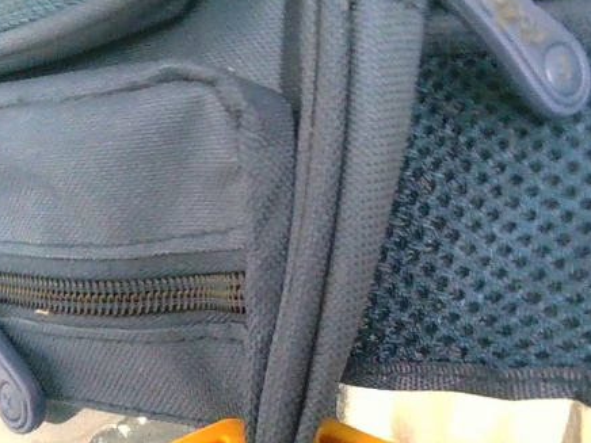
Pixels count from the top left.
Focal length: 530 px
Q: Estimate depth: the student bag at (80,182).
[A] 11 cm [B] 3 cm [C] 6 cm [D] 20 cm
A: A
Q: i need the depth for the surface at (79,255)
[A] 11 cm [B] 4 cm [C] 7 cm [D] 3 cm
A: A
Q: From the camera, how far is the surface at (381,370)?
[A] 19 cm [B] 5 cm [C] 37 cm [D] 10 cm
A: D
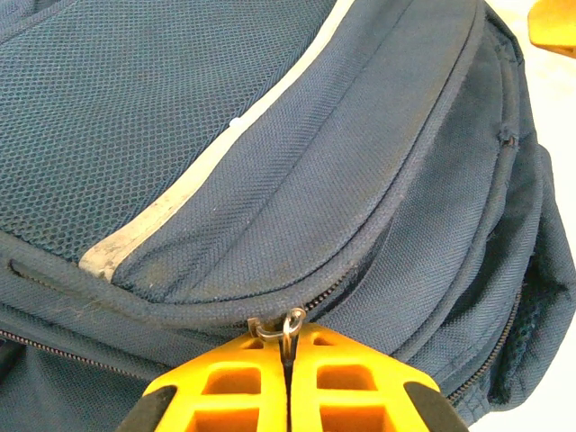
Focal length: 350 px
Q: Estimate depth: the surface at (347,341).
[A] 8 cm [B] 5 cm
A: A
Q: i need the depth for the surface at (245,256)
[A] 9 cm [B] 43 cm [C] 4 cm [D] 20 cm
A: A
Q: From the camera, how far is the surface at (382,276)?
[A] 8 cm [B] 13 cm
A: B
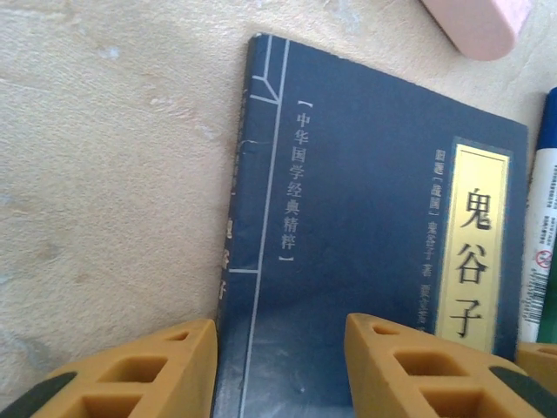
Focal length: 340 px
Q: Estimate depth: the pink eraser at (479,22).
[A] 27 cm [B] 13 cm
A: B
Q: i need the depth for the surface at (100,349)
[A] 9 cm [B] 31 cm [C] 20 cm [D] 13 cm
A: A
Q: From the camera, how far is the surface at (518,325)?
[A] 40 cm [B] 14 cm [C] 24 cm [D] 9 cm
A: B
